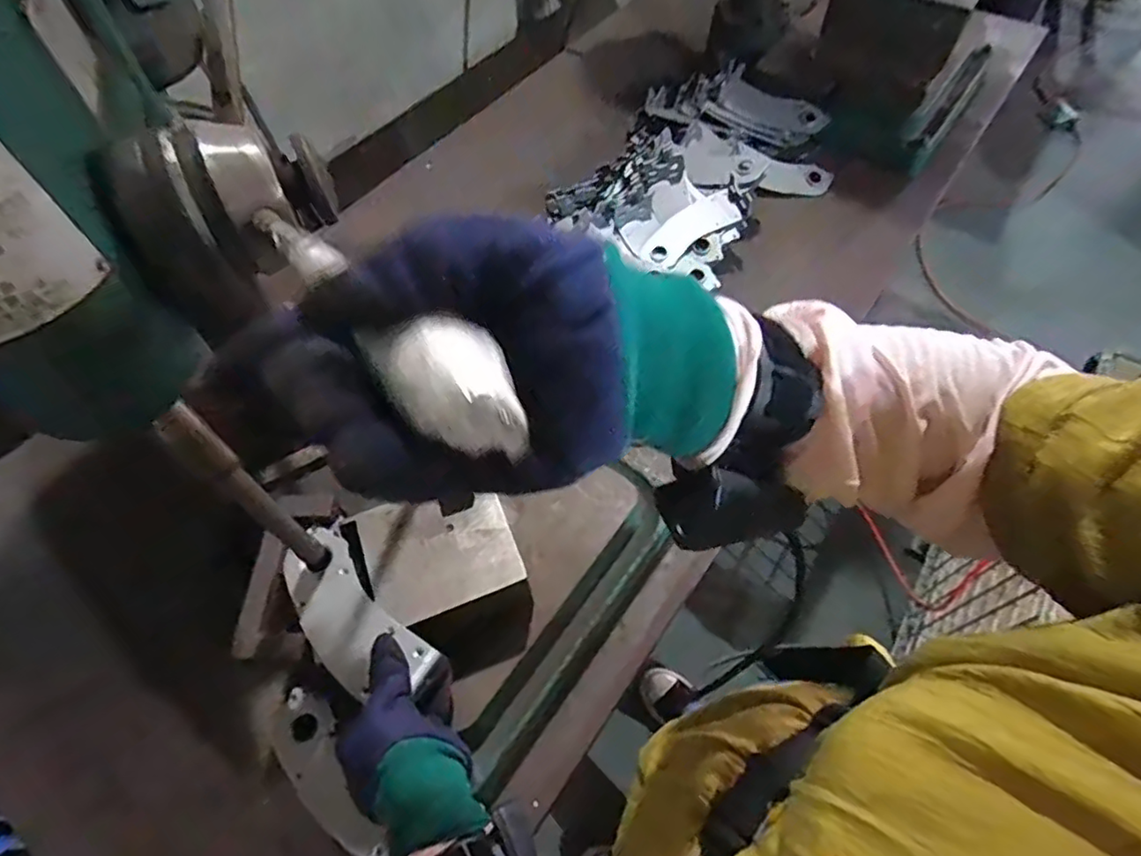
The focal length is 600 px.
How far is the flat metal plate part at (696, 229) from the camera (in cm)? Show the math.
Edges: (644, 260), (733, 202)
Real size: about 15.6 cm
Size in pixels = sqrt((733 - 644)^2 + (260 - 202)^2) = 106 px
Depth = focal length * real size / size in pixels = 600 * 15.6 / 106 = 88.3 cm
